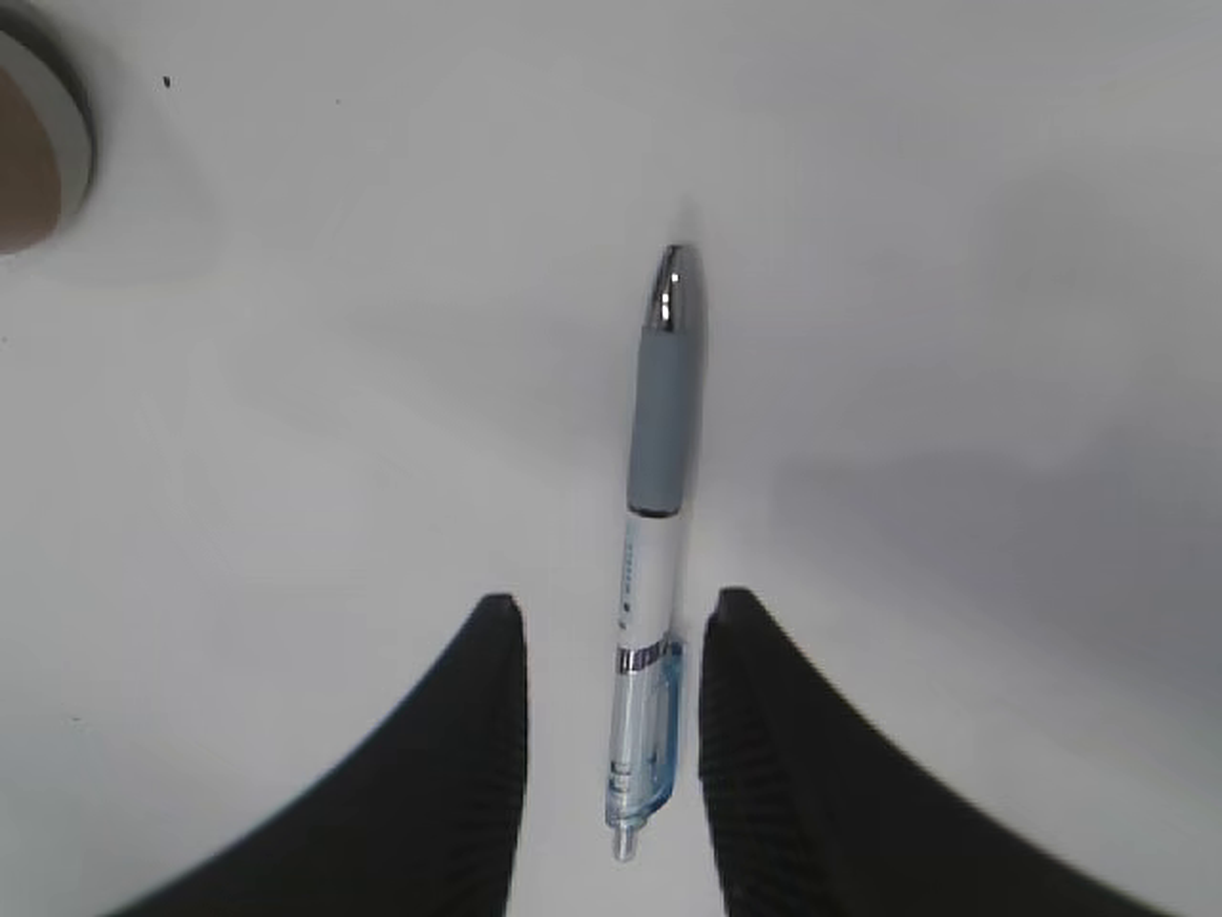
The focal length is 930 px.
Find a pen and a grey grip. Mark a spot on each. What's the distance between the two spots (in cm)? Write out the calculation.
Pen: pixel (669, 367), depth ≈ 18.5 cm
Grey grip: pixel (663, 428), depth ≈ 18.9 cm
Offset in the image plane ≈ 1.2 cm
Depth offset = 18.9 − 18.5 = 0.4 cm
Total distance = √(offset in the image plane² + depth offset²) = √(1.2² + 0.4²) = 1.3 cm
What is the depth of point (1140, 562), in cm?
18.2
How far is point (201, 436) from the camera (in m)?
0.24
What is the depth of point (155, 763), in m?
0.28
